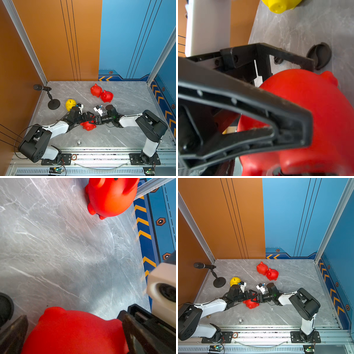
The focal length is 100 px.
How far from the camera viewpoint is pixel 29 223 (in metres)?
0.13

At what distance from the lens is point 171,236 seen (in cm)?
60.9

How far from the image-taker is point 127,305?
36.8 centimetres

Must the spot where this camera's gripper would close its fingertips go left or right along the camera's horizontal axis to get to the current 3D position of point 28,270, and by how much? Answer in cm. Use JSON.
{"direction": "left", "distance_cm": 6.7}

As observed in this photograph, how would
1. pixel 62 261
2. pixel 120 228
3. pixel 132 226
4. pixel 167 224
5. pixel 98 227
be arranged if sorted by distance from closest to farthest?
pixel 62 261 → pixel 98 227 → pixel 120 228 → pixel 132 226 → pixel 167 224

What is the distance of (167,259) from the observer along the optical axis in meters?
0.10

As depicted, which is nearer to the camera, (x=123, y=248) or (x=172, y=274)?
(x=172, y=274)

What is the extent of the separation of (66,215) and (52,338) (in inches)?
7.22

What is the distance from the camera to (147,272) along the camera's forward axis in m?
0.68

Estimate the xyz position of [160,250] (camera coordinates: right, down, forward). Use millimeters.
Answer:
(420, -90, 640)

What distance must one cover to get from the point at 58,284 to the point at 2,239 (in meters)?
0.09

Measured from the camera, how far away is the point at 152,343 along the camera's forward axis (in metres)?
0.07

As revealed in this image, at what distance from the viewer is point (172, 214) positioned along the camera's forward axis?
603mm

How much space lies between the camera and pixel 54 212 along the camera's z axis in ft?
0.54

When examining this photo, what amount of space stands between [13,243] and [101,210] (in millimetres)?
194

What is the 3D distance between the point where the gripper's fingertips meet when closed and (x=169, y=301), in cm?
8.6

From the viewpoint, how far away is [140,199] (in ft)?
2.25

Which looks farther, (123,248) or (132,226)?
(132,226)

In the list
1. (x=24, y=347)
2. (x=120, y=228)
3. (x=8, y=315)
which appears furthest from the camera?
(x=120, y=228)

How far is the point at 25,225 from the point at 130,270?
1.335ft

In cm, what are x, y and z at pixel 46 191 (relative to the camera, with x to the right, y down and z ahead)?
(-7.0, -11.8, 15.7)

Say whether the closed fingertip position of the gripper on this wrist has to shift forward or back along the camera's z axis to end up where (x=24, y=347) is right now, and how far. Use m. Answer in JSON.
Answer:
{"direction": "back", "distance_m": 0.020}

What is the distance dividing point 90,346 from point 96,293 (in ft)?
0.52

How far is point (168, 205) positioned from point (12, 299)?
2.687ft

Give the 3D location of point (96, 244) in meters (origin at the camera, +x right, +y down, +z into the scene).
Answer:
(0.021, -0.053, 0.259)

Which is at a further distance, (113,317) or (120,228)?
(120,228)

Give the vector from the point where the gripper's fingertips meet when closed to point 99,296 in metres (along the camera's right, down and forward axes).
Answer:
(0.036, 0.018, 0.144)
